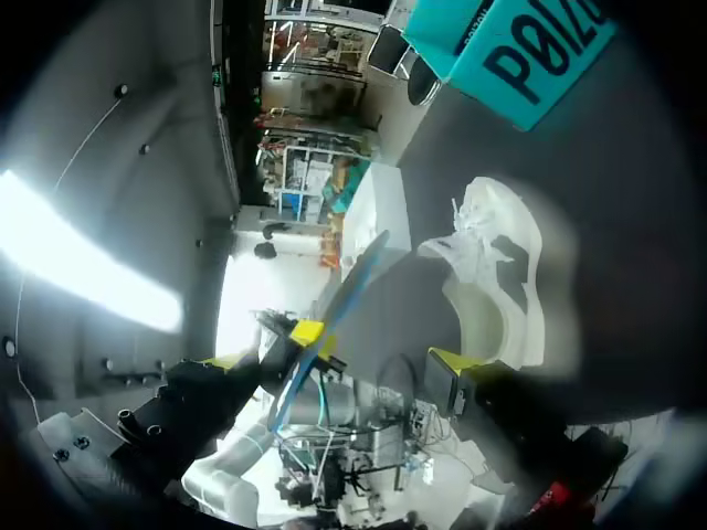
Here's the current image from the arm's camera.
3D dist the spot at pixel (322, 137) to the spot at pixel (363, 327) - 331.0cm
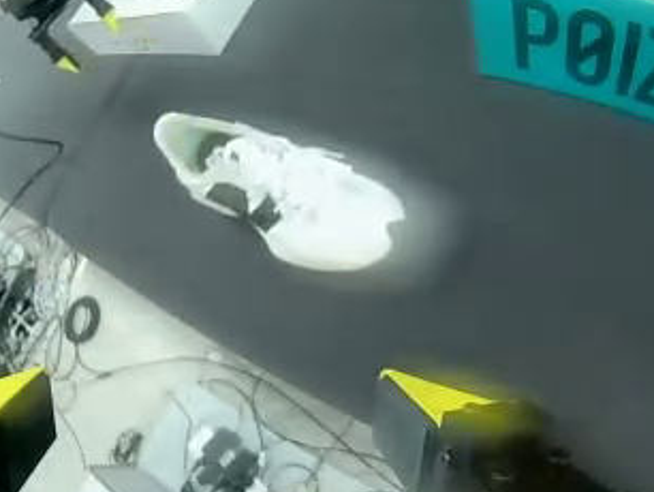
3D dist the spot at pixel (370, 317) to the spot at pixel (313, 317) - 6.1cm
